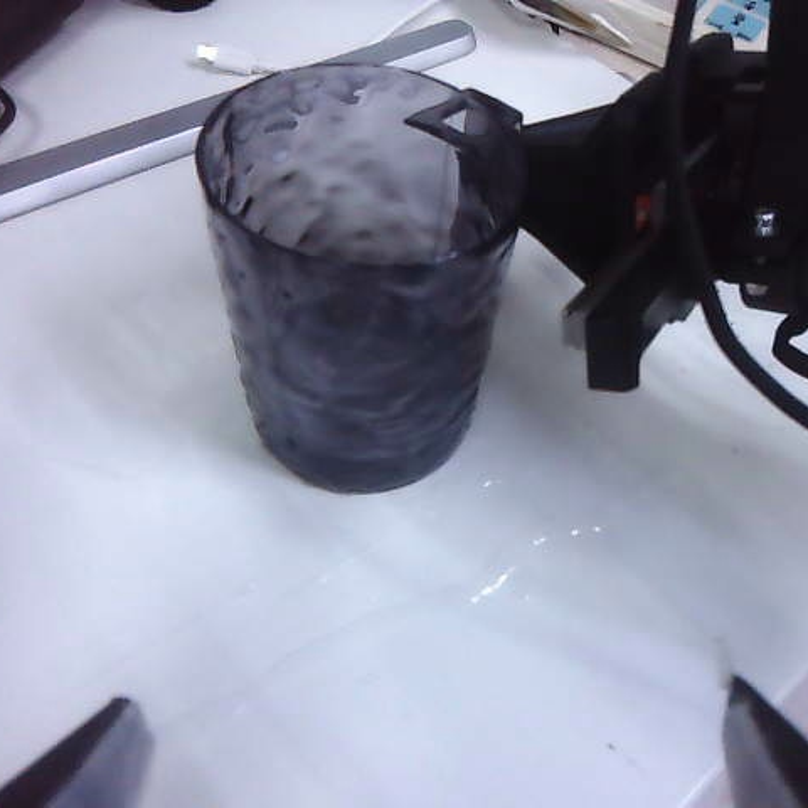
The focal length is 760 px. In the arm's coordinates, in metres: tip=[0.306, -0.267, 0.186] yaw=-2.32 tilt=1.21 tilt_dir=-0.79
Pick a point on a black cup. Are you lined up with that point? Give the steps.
Black cup: at (362, 186)
Going straight down, the gripper lands: below the picture
Gap right in the picture: about -0.029 m
Gap up in the picture: about 0.156 m
Picture right, in the arm's axes = (cos(yaw), sin(yaw)) = (cos(-2.32), sin(-2.32)) = (-0.681, -0.732)
Picture up, in the arm's axes = (-sin(yaw), cos(yaw)) = (0.732, -0.681)
Move = gap right * picture right + gap up * picture up = -0.029 * (-0.681, -0.732) + 0.156 * (0.732, -0.681) = (0.134, -0.085) m
New position = tip + move = (0.306, -0.267) + (0.134, -0.085) = (0.440, -0.352) m
Distance to move = sqrt(0.134^2 + (-0.085)^2) = 0.159 m
Lined up (within 0.02 m)? 0.159 >= 0.02, so no
